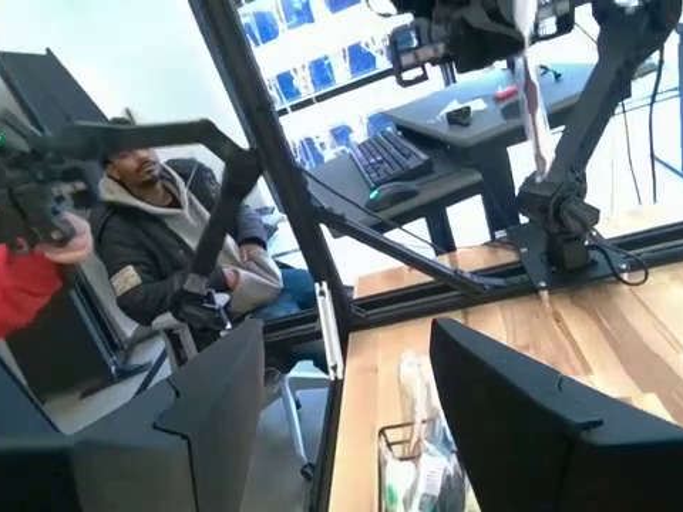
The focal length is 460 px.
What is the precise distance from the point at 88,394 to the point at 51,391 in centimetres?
27.3

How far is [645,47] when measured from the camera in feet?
2.01

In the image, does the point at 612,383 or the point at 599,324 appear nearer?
the point at 612,383

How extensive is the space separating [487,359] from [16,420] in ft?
7.46

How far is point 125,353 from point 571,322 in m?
2.71

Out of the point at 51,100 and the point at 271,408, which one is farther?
the point at 51,100

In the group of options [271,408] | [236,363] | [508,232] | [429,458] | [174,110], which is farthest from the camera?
[174,110]

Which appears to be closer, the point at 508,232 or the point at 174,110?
the point at 508,232

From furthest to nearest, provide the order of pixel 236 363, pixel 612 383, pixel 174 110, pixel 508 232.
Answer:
pixel 174 110
pixel 508 232
pixel 612 383
pixel 236 363

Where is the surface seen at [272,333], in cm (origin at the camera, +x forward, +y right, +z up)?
(82.4, -12.6, -14.0)

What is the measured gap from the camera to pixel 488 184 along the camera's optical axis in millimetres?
1033

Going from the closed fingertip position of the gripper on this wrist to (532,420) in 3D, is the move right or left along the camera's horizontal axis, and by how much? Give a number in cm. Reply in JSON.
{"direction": "right", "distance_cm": 2.5}

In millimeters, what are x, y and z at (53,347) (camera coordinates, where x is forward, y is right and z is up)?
(2472, -1627, -518)

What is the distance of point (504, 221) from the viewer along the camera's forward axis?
42.10 inches

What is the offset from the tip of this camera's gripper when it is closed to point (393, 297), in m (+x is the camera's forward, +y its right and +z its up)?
(0.692, 0.085, -0.054)

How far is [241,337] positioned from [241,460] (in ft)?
0.07

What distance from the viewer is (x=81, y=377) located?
2.53 metres

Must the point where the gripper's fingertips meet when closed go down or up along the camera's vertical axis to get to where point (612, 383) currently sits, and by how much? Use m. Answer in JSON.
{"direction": "down", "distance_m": 0.124}

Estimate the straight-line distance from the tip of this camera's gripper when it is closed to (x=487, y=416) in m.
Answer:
0.04

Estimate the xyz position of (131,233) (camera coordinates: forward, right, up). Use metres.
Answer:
(1.378, -0.650, 0.068)

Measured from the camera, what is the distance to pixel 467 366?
88 millimetres

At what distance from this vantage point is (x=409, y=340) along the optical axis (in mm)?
713

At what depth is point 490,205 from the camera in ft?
3.49

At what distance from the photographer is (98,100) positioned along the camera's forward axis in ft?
9.72

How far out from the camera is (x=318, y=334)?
79.0 cm

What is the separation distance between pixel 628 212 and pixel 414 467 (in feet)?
2.27
